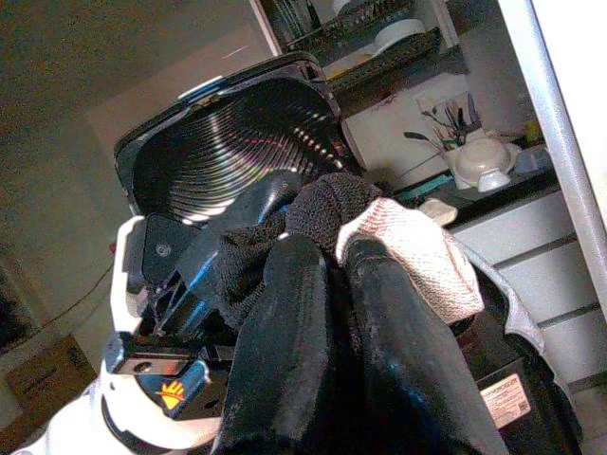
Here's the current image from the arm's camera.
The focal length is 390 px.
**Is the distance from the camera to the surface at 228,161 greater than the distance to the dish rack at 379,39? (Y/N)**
N.

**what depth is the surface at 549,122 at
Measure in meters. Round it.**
The surface at 549,122 sits about 0.32 meters away.

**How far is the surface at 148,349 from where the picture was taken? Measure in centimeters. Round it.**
It's about 13 centimeters away.

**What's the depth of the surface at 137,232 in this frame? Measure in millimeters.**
I'd estimate 172 millimeters.

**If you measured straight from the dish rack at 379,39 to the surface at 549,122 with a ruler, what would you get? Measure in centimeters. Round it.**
approx 99 centimeters

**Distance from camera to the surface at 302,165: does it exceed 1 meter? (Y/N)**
N.

